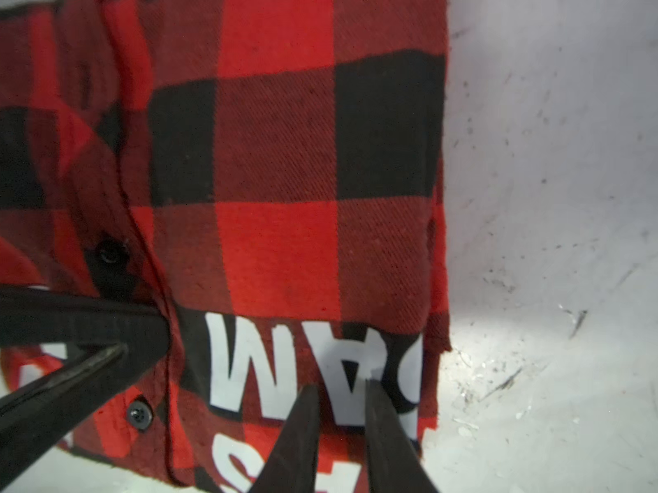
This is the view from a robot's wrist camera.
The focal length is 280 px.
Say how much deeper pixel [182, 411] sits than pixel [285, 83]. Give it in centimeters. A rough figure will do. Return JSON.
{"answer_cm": 4}
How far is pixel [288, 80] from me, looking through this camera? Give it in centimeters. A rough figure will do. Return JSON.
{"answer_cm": 9}
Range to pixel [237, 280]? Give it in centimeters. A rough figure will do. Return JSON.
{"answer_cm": 10}
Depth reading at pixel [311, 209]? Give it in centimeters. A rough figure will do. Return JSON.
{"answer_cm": 9}
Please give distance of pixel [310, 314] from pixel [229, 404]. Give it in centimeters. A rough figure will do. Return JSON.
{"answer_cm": 5}
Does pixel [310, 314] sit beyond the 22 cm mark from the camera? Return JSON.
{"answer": false}
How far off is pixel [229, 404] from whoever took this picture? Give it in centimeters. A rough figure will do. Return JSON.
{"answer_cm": 11}
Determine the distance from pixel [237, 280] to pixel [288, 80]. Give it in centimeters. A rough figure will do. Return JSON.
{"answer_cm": 6}
